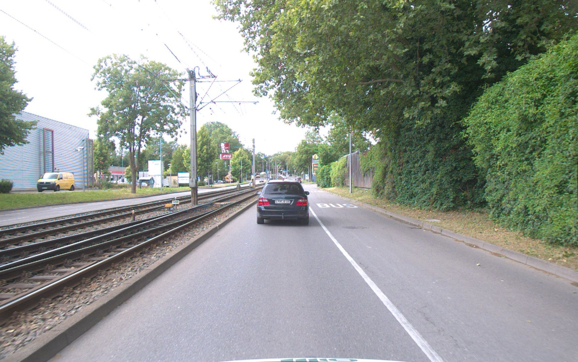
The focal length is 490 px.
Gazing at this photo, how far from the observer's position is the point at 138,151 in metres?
52.2

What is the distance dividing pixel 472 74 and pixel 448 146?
9.10ft

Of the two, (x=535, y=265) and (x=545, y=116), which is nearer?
(x=535, y=265)

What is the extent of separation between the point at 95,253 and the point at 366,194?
29004 mm

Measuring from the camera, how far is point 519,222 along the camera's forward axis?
38.4 feet

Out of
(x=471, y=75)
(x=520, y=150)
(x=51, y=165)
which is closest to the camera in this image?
(x=520, y=150)

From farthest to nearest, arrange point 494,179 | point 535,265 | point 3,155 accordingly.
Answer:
point 3,155, point 494,179, point 535,265

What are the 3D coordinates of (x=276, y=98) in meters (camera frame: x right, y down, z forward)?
(-0.74, -3.24, 20.86)

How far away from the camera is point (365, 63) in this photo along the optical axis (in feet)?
51.0

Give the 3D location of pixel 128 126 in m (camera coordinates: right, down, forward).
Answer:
(-16.65, -4.98, 49.04)

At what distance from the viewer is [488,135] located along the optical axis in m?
12.9

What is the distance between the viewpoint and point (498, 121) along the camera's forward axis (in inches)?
480

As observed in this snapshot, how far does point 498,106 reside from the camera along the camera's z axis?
12.4m

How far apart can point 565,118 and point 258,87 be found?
15082mm

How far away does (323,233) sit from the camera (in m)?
14.3

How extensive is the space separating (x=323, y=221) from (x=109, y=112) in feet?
142

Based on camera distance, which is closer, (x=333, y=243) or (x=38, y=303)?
(x=38, y=303)

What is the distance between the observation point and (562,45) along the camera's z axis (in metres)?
10.1

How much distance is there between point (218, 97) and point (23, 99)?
671 inches

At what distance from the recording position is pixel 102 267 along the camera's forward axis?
25.5ft

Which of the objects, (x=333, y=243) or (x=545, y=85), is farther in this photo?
(x=333, y=243)

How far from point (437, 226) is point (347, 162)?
124ft

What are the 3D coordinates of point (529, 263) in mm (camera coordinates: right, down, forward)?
(4414, 1524, 9113)
